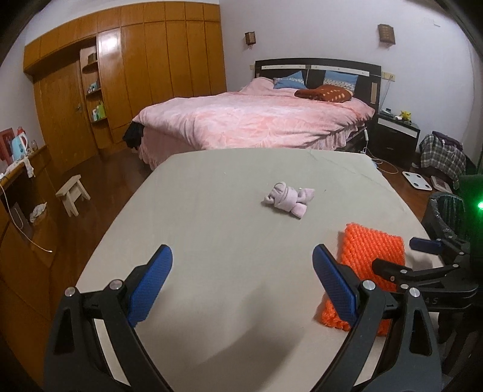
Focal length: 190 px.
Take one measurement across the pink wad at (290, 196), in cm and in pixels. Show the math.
Actual span ~ 5.7 cm
Opposite edges: (272, 189), (306, 203)
Apparent span = sqrt((306 - 272)**2 + (203 - 189)**2) = 37 px
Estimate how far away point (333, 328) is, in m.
0.131
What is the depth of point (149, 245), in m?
0.239
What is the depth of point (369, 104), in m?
1.552
